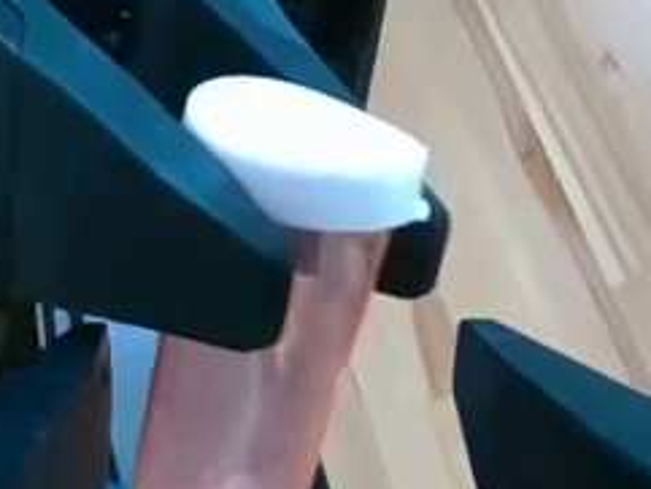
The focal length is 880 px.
deeper object, the spot at pixel <541, 430> vs the spot at pixel <401, 82>:
The spot at pixel <401, 82>.
distance from camera to the spot at pixel <457, 225>:
516 millimeters.
the spot at pixel <406, 85> to the spot at pixel <536, 263> straight line:
136 millimeters.
the spot at pixel <406, 85> z distance from camera:
542 millimeters.
camera-nearest of the spot at pixel <82, 368> and the spot at pixel <428, 39>:
The spot at pixel <82, 368>.
